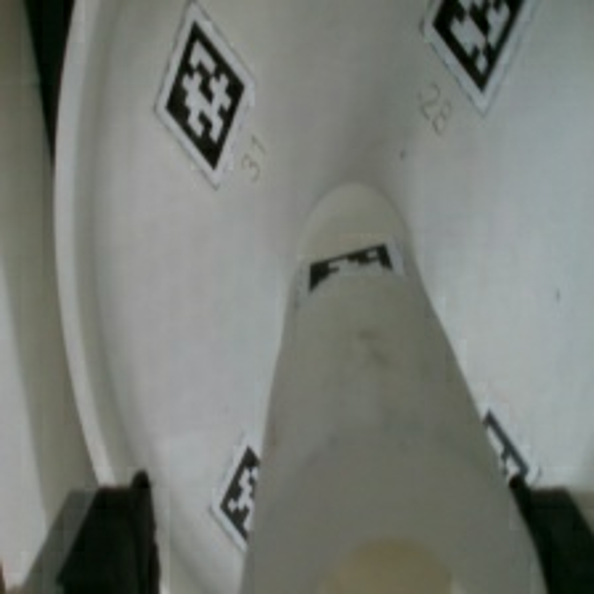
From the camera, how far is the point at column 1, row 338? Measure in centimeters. 13.6 cm.
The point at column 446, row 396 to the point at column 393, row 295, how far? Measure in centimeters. 2.0 cm.
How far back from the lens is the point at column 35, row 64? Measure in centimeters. 14.1 cm.
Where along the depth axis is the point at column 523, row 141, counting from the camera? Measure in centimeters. 13.4 cm.
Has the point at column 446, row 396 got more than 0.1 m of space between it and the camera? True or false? False.
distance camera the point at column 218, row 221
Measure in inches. 5.9 in.
